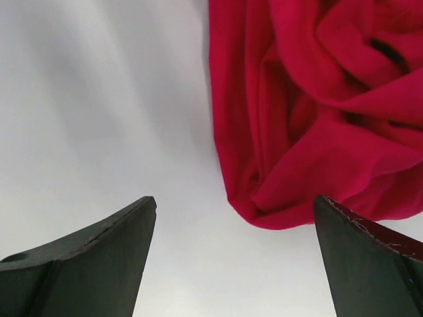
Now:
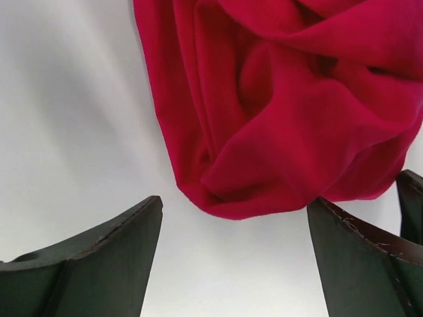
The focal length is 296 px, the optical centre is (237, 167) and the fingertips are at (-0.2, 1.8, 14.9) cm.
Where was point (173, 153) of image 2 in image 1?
[227, 174]
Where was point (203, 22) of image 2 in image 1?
[267, 74]
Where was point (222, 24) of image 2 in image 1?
[280, 76]
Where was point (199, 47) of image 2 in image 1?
[261, 94]
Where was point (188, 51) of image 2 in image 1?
[252, 96]
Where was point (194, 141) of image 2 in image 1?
[244, 165]
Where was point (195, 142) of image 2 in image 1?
[246, 165]
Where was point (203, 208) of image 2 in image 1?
[249, 221]
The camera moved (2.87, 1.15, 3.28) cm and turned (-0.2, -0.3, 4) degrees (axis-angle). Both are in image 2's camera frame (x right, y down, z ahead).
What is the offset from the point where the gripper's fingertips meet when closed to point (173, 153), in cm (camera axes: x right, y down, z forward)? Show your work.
Same point in image 1: (227, 174)
Lens distortion: small
With the camera's turn undone = (227, 174) rotated by (0.2, 0.3, -4) degrees = (229, 174)
Disparity in x = 229 - 173 = 56 px
Pixels from centre = 229 - 237 = -8 px
Depth = (focal length × move right - pixels from centre × move ahead) / disparity = (296 × 2.87 - (-8) × 3.28) / 56 = (849.52 - (-26.24)) / 56 = 875.76 / 56 = 15.6 cm
Right of the camera = (x - centre x) × depth / focal length = (173 - 237) × 15.6 / 296 = -3.4 cm
Down from the camera = (y - centre y) × depth / focal length = (153 - 167) × 15.6 / 296 = -0.7 cm
From the fingertips = (right, down, depth) - fingertips = (-3.4, -0.7, 15.6) - (-0.2, 1.8, 14.9) = (-3.2, -2.5, 0.7) cm
Between the fingers? no
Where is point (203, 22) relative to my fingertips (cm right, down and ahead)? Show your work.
Same point in image 1: (267, 74)
Lens distortion: small
With the camera's turn undone = (267, 74) rotated by (0.2, 0.3, -4) degrees = (262, 71)
Disparity in x = 262 - 203 = 59 px
Pixels from centre = 262 - 237 = 25 px
Depth = (focal length × move right - pixels from centre × move ahead) / disparity = (296 × 2.87 - 25 × 3.28) / 59 = (849.52 - 82) / 59 = 767.52 / 59 = 13.0 cm
Right of the camera = (x - centre x) × depth / focal length = (203 - 237) × 13.0 / 296 = -1.5 cm
Down from the camera = (y - centre y) × depth / focal length = (22 - 167) × 13.0 / 296 = -6.4 cm
From the fingertips = (right, down, depth) - fingertips = (-1.5, -6.4, 13.0) - (-0.2, 1.8, 14.9) = (-1.3, -8.2, -1.9) cm
Between the fingers? no
